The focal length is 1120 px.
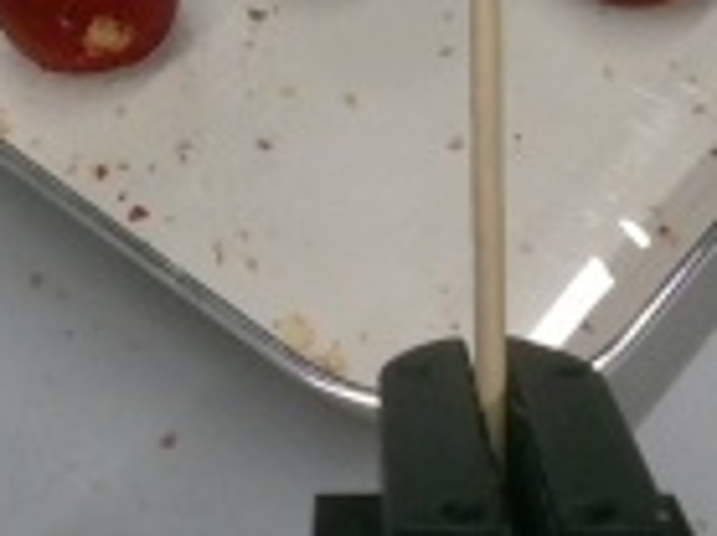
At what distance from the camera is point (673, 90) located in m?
0.18

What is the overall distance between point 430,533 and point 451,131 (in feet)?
0.36

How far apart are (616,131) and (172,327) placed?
7.5 cm

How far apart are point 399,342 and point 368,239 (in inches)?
0.70

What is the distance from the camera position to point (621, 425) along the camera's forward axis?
83mm

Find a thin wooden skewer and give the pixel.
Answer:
[487,64]

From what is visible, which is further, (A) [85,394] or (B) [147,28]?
(B) [147,28]

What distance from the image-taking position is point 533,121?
0.578 ft

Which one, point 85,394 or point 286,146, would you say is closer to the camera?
point 85,394

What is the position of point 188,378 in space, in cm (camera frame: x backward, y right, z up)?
(-15.1, -2.3, -1.5)

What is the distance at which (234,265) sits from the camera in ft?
0.52

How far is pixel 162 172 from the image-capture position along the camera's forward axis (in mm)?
168

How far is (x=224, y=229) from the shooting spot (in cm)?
16.2

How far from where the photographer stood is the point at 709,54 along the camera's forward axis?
187 millimetres

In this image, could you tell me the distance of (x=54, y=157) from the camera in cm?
16.9

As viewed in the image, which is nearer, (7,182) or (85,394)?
(85,394)

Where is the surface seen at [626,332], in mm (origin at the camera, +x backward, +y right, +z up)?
(-136, 33, -8)

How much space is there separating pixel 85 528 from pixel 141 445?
1.3 centimetres
